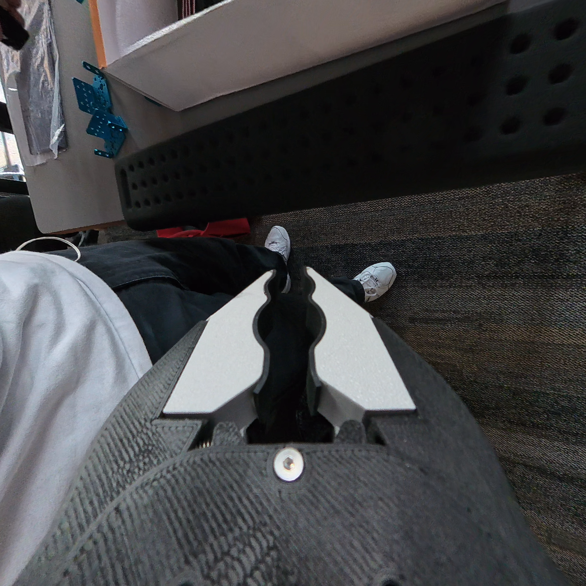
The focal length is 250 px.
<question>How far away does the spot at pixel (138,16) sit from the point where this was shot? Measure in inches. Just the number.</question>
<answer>9.4</answer>
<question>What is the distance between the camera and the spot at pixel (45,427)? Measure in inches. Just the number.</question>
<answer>6.5</answer>
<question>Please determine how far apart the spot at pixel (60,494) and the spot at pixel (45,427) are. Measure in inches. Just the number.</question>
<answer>1.7</answer>
